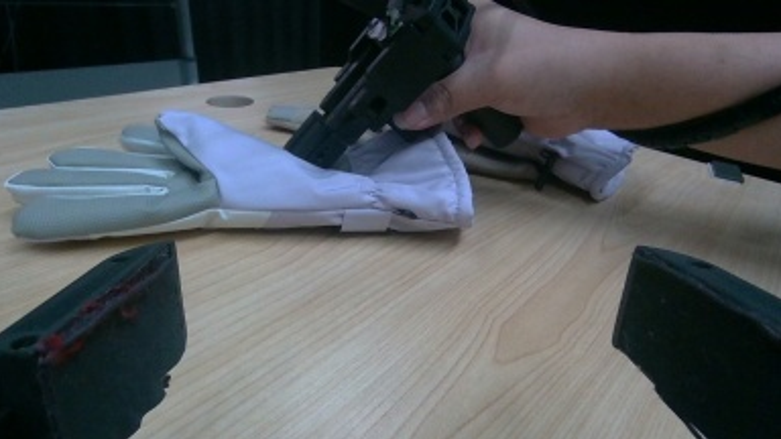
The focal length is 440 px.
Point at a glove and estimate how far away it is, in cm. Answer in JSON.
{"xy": [206, 177], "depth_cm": 23.8}
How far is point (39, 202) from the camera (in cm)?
22.6
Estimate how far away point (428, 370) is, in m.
0.173
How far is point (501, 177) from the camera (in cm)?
34.0
